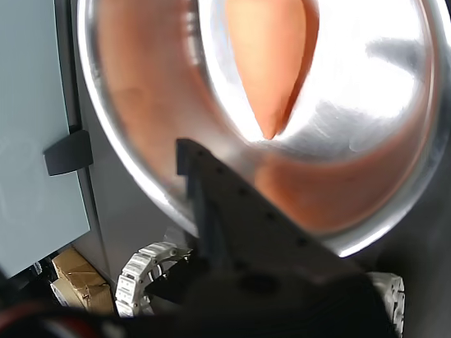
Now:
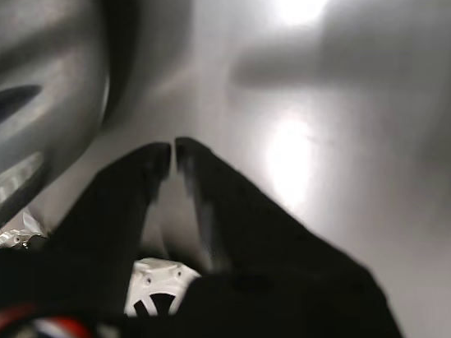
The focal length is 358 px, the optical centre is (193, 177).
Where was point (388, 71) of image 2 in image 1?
out of view
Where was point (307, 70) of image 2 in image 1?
out of view
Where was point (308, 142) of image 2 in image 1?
out of view
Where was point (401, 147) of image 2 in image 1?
out of view
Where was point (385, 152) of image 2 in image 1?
out of view
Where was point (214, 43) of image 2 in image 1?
out of view
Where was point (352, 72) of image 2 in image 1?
out of view
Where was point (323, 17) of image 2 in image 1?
out of view
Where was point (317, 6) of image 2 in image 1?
out of view
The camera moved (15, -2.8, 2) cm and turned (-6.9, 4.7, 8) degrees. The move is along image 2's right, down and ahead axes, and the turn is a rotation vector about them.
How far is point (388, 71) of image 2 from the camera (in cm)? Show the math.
Match in image 1: out of view, so can't triangulate
Depth by eye: about 9.6 cm
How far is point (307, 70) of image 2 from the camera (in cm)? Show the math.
Match in image 1: out of view, so can't triangulate
Depth by eye: about 11.5 cm
